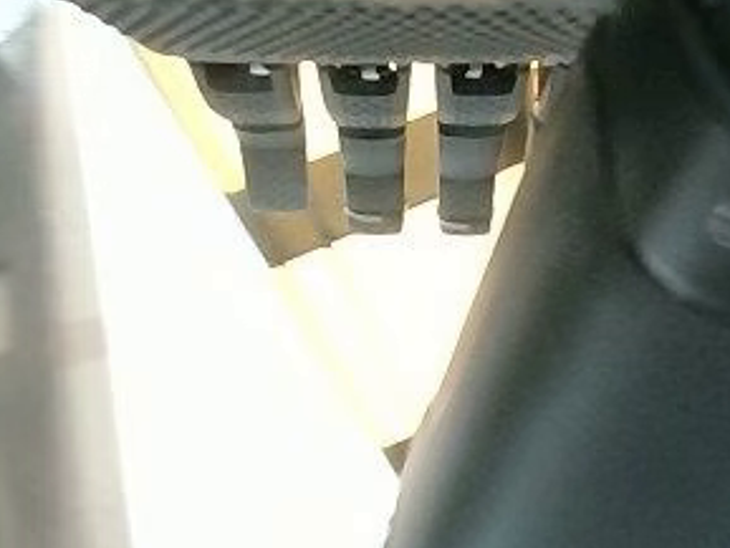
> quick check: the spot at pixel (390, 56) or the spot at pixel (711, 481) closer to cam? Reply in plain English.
That's the spot at pixel (711, 481).
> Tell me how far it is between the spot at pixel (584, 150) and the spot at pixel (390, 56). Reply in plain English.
I get 3.3 cm.
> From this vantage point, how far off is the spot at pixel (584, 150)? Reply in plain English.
Estimated at 5.7 cm.
